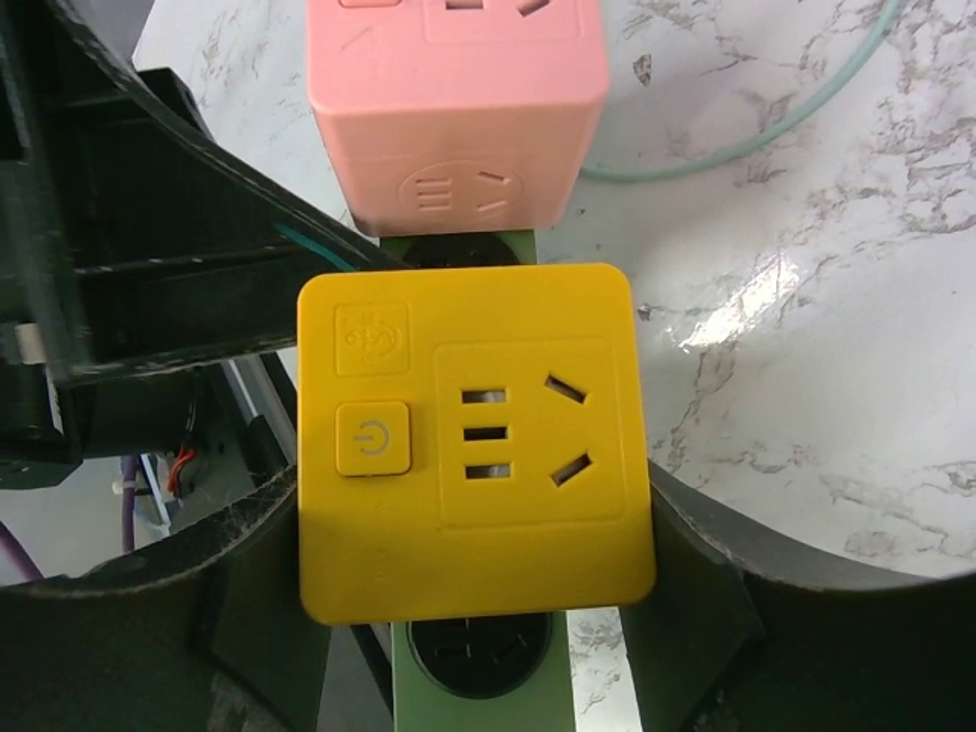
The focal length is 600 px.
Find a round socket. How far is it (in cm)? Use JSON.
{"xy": [476, 656], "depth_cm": 13.1}
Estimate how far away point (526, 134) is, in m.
0.117
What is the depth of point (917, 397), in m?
0.156
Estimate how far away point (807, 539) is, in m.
0.171
